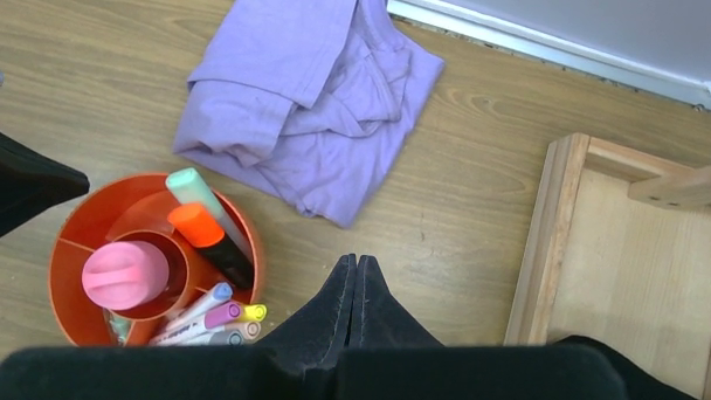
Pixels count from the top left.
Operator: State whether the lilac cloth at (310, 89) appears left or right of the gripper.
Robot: left
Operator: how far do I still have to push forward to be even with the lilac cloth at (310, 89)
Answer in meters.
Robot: 0.261 meters
